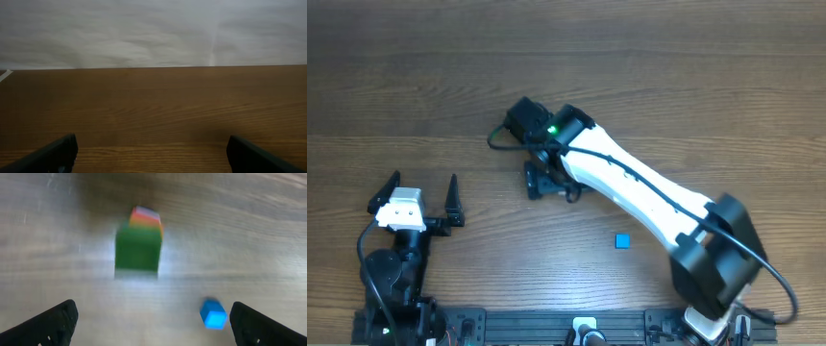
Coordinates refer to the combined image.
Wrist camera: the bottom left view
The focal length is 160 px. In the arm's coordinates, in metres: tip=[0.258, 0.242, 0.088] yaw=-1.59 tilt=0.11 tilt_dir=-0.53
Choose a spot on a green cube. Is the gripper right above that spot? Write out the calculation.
Green cube: at (137, 249)
Spot straight below the gripper: (150, 251)
Offset right in the picture ≈ -0.011 m
Offset up in the picture ≈ 0.031 m
Picture right, in the arm's axes = (cos(yaw), sin(yaw)) = (cos(-1.59), sin(-1.59)) = (-0.019, -1.000)
Picture up, in the arm's axes = (-sin(yaw), cos(yaw)) = (1.000, -0.019)
Move = offset right × picture right + offset up × picture up = -0.011 × (-0.019, -1.000) + 0.031 × (1.000, -0.019) = (0.031, 0.010) m
New position = tip + move = (0.258, 0.242) + (0.031, 0.010) = (0.289, 0.252) m
Distance to move = √(0.031² + 0.010²) = 0.033 m
Lined up (within 0.02 m)? 0.033 ≥ 0.02, so no
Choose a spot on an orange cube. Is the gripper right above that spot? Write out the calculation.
Orange cube: at (145, 218)
Spot straight below the gripper: (150, 251)
Offset right in the picture ≈ -0.005 m
Offset up in the picture ≈ 0.047 m
Picture right, in the arm's axes = (cos(yaw), sin(yaw)) = (cos(-1.59), sin(-1.59)) = (-0.019, -1.000)
Picture up, in the arm's axes = (-sin(yaw), cos(yaw)) = (1.000, -0.019)
Move = offset right × picture right + offset up × picture up = -0.005 × (-0.019, -1.000) + 0.047 × (1.000, -0.019) = (0.047, 0.004) m
New position = tip + move = (0.258, 0.242) + (0.047, 0.004) = (0.305, 0.246) m
Distance to move = √(0.047² + 0.004²) = 0.047 m
Lined up (within 0.02 m)? 0.047 ≥ 0.02, so no
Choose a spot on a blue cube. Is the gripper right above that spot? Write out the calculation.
Blue cube: at (212, 314)
Spot straight below the gripper: (150, 251)
Offset right in the picture ≈ 0.088 m
Offset up in the picture ≈ -0.083 m
Picture right, in the arm's axes = (cos(yaw), sin(yaw)) = (cos(-1.59), sin(-1.59)) = (-0.019, -1.000)
Picture up, in the arm's axes = (-sin(yaw), cos(yaw)) = (1.000, -0.019)
Move = offset right × picture right + offset up × picture up = 0.088 × (-0.019, -1.000) + (-0.083) × (1.000, -0.019) = (-0.085, -0.086) m
New position = tip + move = (0.258, 0.242) + (-0.085, -0.086) = (0.173, 0.156) m
Distance to move = √((-0.085)² + (-0.086)²) = 0.121 m
Lined up (within 0.02 m)? 0.121 ≥ 0.02, so no
